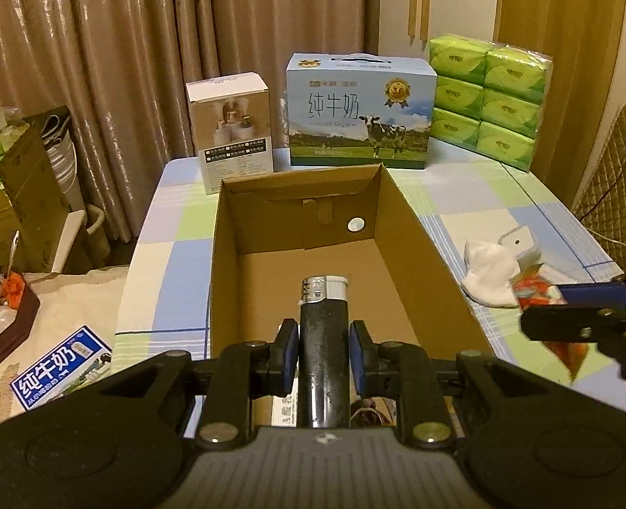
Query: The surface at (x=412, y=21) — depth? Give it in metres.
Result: 0.963 m
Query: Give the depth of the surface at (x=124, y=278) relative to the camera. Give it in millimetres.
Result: 859 mm
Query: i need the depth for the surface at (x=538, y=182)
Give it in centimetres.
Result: 66.6 cm
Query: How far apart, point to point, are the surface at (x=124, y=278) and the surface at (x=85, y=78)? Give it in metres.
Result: 0.967 m
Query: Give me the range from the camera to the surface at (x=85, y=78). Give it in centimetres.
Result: 117.0 cm
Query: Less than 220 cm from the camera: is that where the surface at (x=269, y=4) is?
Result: yes
